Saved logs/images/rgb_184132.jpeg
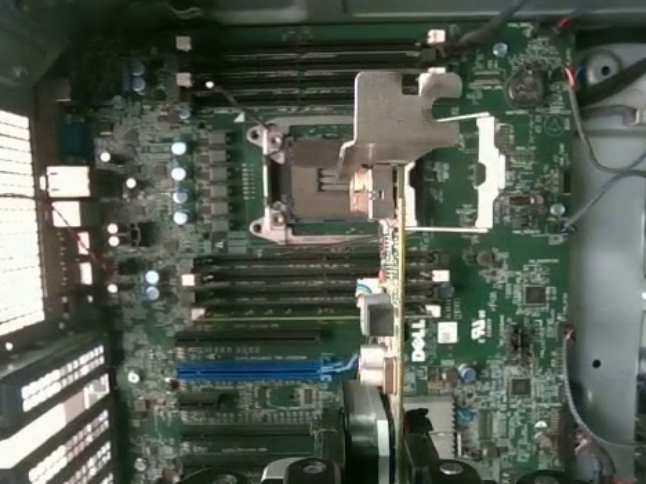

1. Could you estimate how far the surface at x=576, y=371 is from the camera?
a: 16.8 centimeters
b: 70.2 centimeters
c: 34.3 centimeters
c: 34.3 centimeters
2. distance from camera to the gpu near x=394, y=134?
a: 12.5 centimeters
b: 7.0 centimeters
a: 12.5 centimeters
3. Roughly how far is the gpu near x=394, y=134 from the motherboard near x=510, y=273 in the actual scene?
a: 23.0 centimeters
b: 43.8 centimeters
a: 23.0 centimeters
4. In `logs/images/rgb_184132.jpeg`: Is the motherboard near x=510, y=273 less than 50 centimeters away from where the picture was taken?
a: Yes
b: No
a: Yes
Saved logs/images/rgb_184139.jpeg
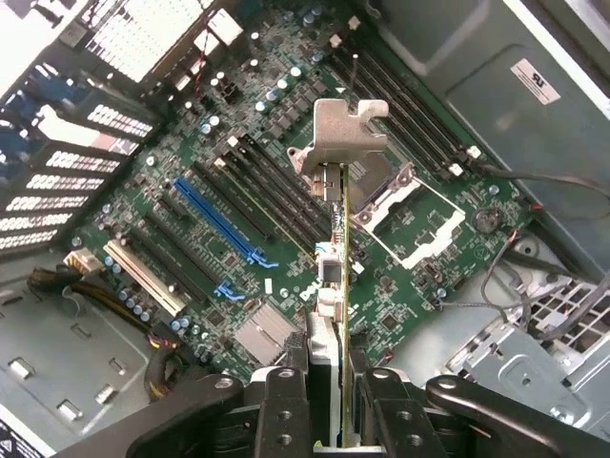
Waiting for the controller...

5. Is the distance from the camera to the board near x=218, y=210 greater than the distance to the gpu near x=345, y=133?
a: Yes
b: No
a: Yes
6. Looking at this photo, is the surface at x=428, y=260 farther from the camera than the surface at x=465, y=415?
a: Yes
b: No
a: Yes
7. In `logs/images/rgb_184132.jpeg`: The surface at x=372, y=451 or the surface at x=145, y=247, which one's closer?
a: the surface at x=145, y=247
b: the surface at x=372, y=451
b: the surface at x=372, y=451
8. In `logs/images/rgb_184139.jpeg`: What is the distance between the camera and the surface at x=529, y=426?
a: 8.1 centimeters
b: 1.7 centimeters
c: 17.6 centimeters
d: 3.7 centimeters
a: 8.1 centimeters
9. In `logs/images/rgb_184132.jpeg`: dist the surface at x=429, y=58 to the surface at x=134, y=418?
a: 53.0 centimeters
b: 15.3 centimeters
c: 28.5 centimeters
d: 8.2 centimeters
c: 28.5 centimeters
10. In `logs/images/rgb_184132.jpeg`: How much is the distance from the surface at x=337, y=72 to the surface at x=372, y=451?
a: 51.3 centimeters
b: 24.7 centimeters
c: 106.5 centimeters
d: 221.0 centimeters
b: 24.7 centimeters
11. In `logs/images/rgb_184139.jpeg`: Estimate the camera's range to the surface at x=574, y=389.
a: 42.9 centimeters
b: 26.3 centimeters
b: 26.3 centimeters
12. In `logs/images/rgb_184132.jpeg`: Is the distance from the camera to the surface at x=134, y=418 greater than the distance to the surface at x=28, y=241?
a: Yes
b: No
a: Yes
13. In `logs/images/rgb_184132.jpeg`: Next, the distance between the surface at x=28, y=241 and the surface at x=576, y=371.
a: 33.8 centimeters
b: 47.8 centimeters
a: 33.8 centimeters
